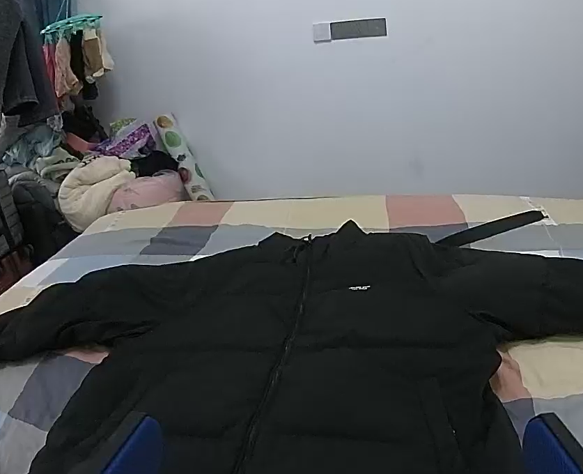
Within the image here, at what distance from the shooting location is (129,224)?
4.280 feet

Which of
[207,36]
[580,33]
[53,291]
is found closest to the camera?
[53,291]

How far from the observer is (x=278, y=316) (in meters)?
0.636

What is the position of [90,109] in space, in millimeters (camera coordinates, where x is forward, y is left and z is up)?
(2331, 1221, 798)

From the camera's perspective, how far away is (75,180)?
6.625 feet

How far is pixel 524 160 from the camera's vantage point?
179.9 centimetres

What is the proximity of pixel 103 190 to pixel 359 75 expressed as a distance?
4.414 ft

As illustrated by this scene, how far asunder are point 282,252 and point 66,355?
1.482ft

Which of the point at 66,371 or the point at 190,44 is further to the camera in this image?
the point at 190,44

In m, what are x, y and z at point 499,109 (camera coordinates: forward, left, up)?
(1.750, -0.925, 0.612)

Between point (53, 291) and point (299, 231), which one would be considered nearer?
point (53, 291)

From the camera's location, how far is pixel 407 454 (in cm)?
34.6

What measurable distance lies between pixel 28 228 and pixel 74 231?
0.256 metres

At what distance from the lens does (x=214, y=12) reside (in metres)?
1.960

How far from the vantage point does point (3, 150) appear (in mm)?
1944

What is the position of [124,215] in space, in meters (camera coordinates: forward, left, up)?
(1.410, 0.578, 0.085)

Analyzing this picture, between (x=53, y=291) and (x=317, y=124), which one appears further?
(x=317, y=124)

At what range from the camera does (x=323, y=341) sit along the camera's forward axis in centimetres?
55.0

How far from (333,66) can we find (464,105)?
630 millimetres

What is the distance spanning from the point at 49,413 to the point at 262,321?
14.61 inches

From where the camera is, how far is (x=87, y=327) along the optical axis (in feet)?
2.210

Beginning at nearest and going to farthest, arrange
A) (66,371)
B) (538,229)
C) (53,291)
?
1. (66,371)
2. (53,291)
3. (538,229)

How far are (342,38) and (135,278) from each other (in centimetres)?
156.9
